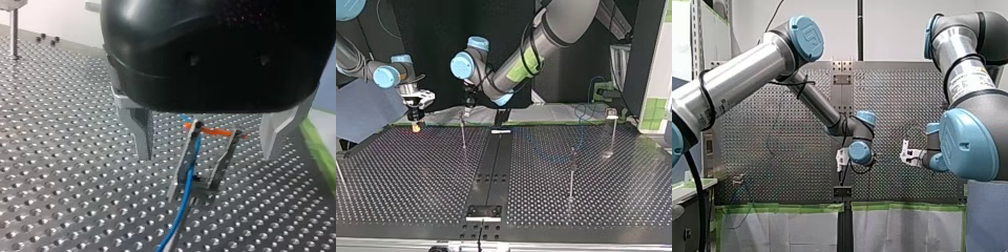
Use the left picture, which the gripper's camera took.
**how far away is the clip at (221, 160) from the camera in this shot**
about 7.8 inches

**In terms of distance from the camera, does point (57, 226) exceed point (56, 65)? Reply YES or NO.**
NO

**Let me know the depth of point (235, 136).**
about 7.5 inches

